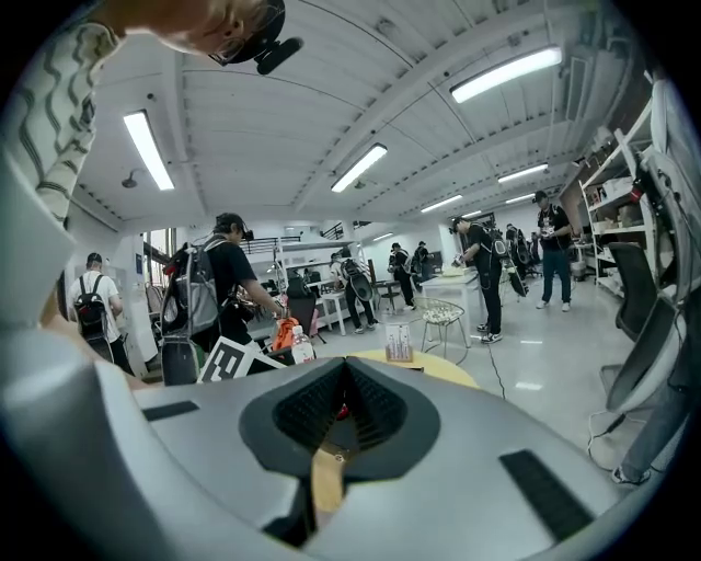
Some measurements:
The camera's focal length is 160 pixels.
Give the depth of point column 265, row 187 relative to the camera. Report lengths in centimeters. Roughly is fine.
About 268cm

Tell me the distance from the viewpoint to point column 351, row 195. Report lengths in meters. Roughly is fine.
About 3.80m

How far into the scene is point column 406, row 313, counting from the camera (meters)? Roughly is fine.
About 3.44m

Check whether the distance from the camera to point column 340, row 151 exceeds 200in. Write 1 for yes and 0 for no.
0

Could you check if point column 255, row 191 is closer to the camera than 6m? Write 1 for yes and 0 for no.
1

